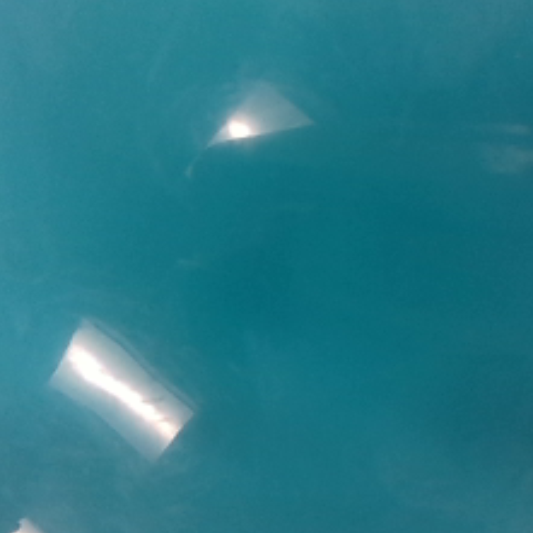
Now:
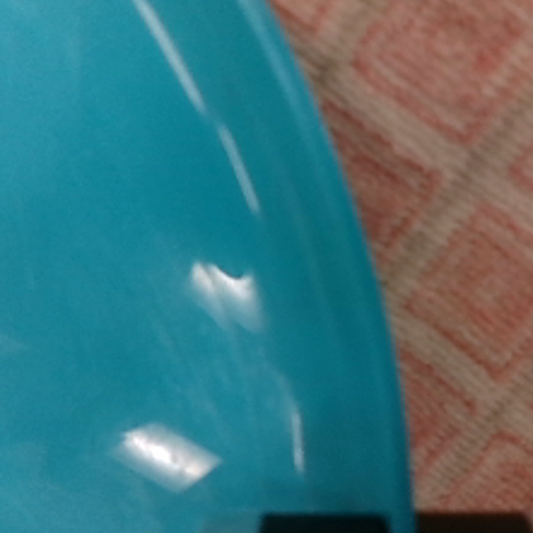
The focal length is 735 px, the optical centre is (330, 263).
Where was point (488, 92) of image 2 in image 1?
out of view
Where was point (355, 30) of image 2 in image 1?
out of view
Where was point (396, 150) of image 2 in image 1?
out of view
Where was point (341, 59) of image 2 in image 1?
out of view
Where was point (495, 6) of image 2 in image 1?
out of view
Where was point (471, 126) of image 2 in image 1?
out of view
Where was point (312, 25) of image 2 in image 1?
out of view
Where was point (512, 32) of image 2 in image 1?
out of view
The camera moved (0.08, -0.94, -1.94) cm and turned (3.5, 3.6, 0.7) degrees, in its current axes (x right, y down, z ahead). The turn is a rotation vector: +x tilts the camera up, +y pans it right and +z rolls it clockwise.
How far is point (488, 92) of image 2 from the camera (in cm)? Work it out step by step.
Same point in image 1: out of view, so can't triangulate
Depth by eye ≈ 8.5 cm
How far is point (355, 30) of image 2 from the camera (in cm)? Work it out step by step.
Same point in image 1: out of view, so can't triangulate
Depth by eye ≈ 8.8 cm
